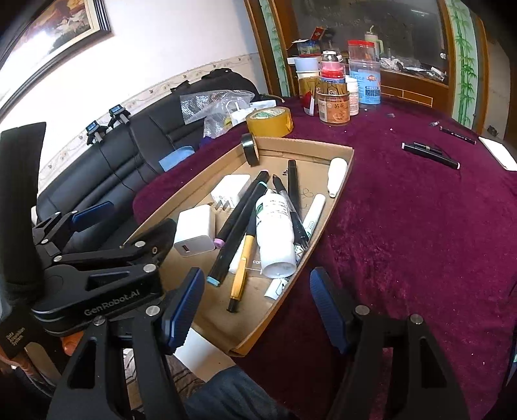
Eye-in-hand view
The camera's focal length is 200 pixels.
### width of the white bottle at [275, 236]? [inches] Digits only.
1.3

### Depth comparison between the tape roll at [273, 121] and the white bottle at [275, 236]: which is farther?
tape roll

